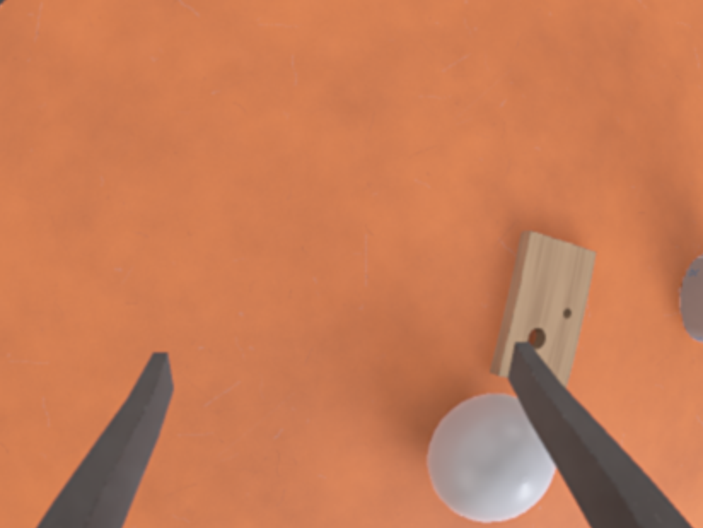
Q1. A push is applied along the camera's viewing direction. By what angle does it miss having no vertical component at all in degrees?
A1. 77

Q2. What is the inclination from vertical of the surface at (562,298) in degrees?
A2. 90

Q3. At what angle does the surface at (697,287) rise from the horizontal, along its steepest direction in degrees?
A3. 90

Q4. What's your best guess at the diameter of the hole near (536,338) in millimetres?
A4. 11

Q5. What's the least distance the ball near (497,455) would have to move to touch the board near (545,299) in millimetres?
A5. 11

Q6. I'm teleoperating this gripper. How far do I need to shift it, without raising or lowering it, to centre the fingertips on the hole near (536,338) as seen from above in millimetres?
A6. 111

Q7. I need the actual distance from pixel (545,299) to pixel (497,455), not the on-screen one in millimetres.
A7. 85

